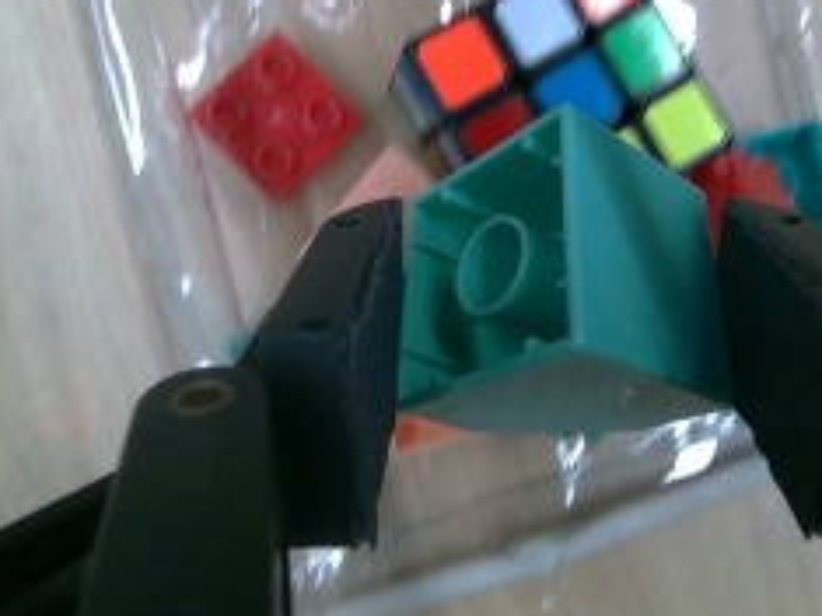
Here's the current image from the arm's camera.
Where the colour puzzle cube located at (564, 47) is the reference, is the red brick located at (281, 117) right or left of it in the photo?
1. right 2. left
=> 2.
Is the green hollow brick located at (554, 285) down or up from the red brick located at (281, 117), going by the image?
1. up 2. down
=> 2.
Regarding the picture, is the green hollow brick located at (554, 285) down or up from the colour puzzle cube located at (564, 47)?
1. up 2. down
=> 2.
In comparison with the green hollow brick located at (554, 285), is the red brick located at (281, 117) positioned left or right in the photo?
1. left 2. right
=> 1.
